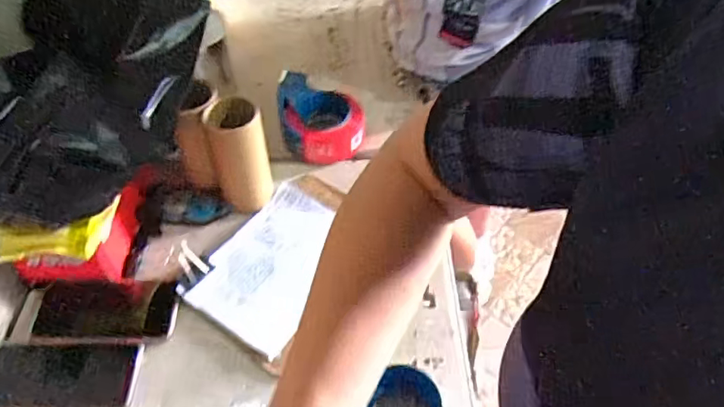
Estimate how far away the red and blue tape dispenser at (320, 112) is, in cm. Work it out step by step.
Endpoints: (304, 73), (304, 162)
True size ~ 13.6 cm
Size in pixels = 162 - 73 = 89 px
Focal length ~ 550 px
Distance = focal length * true size / size in pixels = 550 * 13.6 / 89 = 84.0 cm
